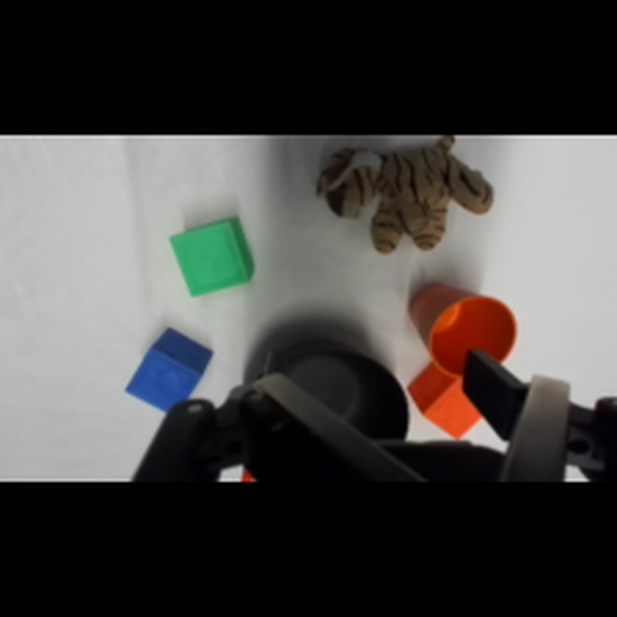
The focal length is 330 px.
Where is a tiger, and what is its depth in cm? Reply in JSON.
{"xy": [417, 191], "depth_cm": 27.2}
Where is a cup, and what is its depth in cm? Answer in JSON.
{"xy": [453, 323], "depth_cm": 37.2}
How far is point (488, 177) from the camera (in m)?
0.334
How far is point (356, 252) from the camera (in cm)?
34.9
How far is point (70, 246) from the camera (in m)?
0.332
